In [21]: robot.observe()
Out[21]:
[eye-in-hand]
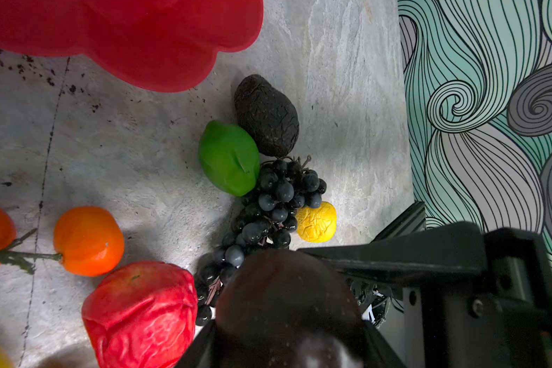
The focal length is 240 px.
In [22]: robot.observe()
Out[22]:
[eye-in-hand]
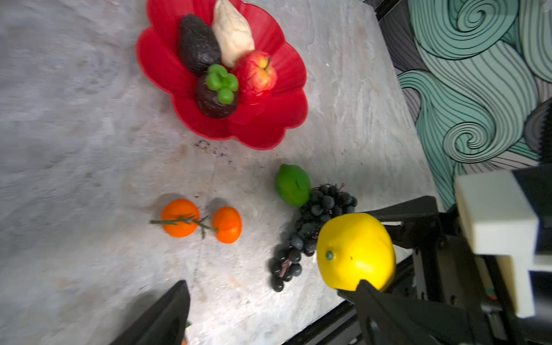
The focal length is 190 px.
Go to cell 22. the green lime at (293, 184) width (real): 55 mm.
